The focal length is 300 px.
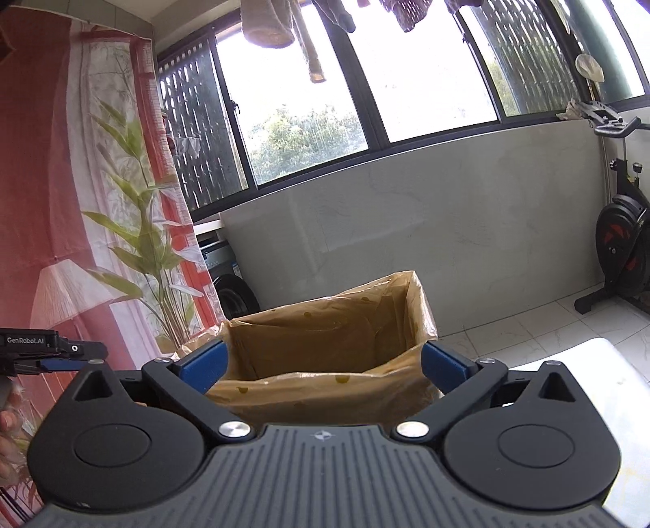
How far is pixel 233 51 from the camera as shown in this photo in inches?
56.50

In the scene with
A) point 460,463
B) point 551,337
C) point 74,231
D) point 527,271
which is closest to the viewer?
point 460,463

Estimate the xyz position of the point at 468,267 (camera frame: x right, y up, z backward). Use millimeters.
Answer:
(738, 13, -1428)

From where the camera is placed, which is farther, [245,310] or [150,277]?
[245,310]

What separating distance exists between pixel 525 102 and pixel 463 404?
1960 mm

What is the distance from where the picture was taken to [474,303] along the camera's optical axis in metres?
1.47

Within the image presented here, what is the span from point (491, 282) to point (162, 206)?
1.52 m

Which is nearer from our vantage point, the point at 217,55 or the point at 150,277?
the point at 150,277

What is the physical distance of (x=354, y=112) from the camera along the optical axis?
1464 mm

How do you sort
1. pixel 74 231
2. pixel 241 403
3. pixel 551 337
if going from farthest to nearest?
pixel 551 337 > pixel 74 231 > pixel 241 403

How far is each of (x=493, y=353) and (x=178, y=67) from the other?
101.03 inches

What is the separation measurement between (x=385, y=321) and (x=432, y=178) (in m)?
1.17

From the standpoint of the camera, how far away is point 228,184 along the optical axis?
5.632 feet

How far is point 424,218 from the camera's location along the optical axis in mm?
1406

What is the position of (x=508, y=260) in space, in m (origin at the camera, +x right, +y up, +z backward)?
(0.964, 0.047, -1.379)

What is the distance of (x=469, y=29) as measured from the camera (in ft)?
3.87

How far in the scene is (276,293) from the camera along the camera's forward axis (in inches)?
64.17

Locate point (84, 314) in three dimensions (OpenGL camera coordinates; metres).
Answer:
(-0.511, -0.096, -0.496)

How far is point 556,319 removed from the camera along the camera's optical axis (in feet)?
4.00

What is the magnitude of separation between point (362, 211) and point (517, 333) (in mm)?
1004

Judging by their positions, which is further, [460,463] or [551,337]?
[551,337]

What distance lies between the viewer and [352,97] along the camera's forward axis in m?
1.44

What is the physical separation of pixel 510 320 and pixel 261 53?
81.31 inches
